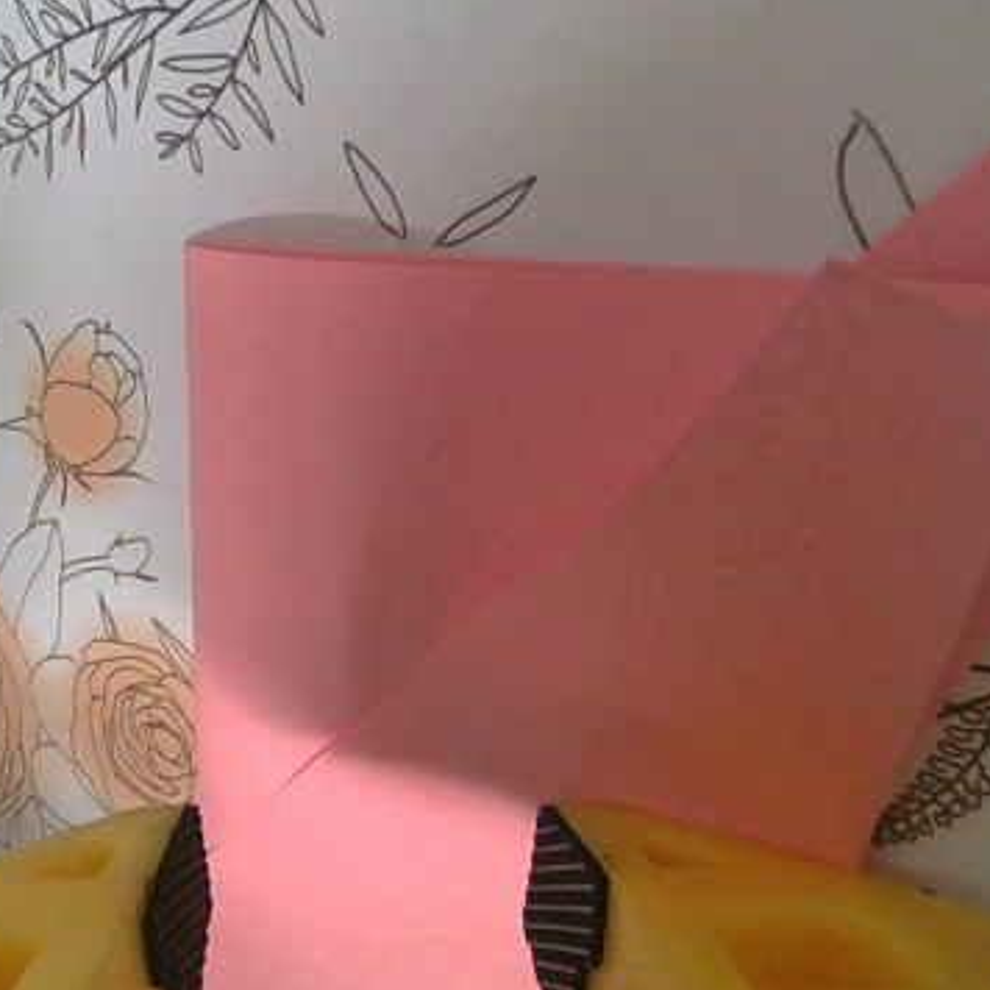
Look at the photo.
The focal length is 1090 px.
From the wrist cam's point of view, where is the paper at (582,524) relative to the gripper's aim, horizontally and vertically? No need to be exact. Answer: right: 15 millimeters / up: 31 millimeters
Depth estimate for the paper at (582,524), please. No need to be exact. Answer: about 83 millimeters
